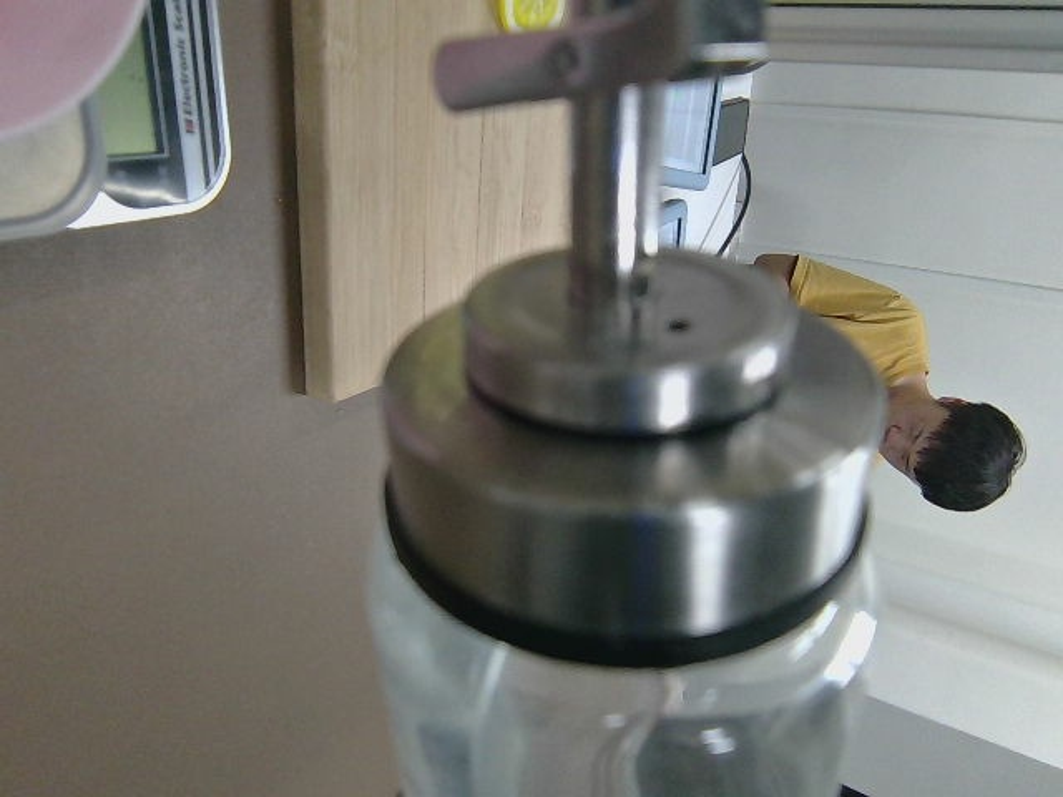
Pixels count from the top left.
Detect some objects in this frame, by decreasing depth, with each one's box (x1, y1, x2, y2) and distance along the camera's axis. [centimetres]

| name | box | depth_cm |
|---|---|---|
| wooden cutting board | [292, 0, 568, 400] | 34.9 |
| electronic kitchen scale | [71, 0, 231, 227] | 23.4 |
| pink bowl | [0, 0, 145, 139] | 11.6 |

